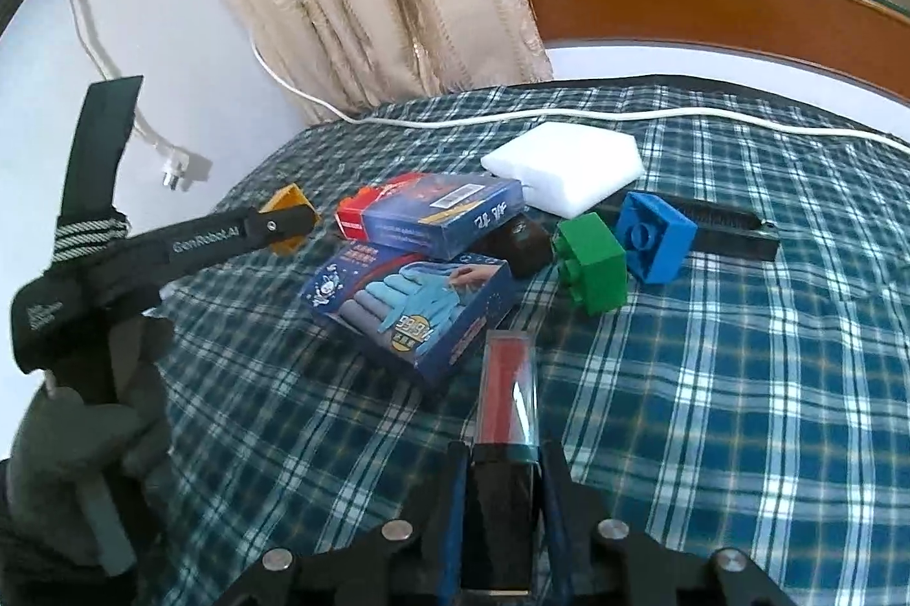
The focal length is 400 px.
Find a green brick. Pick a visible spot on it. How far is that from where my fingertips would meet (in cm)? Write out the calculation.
Where the fingertips would meet: at (506, 462), depth: about 12.9 cm
Green brick: at (591, 267), depth: about 15.0 cm
Ahead = object depth - fingertip depth = 15.0 - 12.9 = 2.1 cm
Right of the fingertips: about 3.3 cm
Down from the fingertips: about -7.0 cm
Distance = sqrt(ahead^2 + right^2 + down^2) = sqrt(2.1^2 + 3.3^2 + (-7.0)^2) = 8.0 cm
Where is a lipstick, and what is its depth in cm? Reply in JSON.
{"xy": [510, 390], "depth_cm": 12.5}
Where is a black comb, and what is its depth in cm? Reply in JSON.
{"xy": [731, 222], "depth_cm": 17.1}
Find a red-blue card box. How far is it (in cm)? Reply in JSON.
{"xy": [433, 212], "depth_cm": 17.0}
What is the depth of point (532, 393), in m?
0.127
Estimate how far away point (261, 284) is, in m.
0.257
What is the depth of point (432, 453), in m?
0.147
